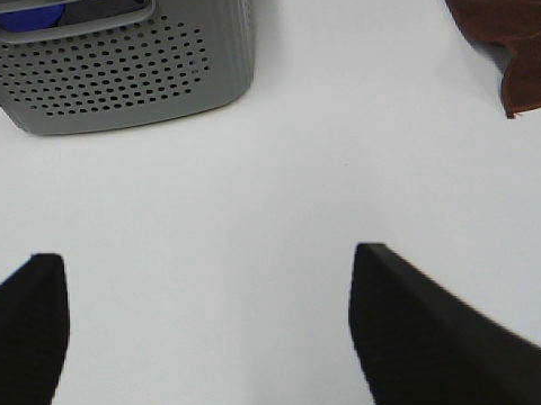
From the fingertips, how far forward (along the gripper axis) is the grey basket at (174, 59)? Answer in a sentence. The forward offset of the grey basket at (174, 59) from the gripper's fingertips along the approach axis is 32.7cm.
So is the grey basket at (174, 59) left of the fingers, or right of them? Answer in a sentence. Compared with the jaws, the grey basket at (174, 59) is off to the left.
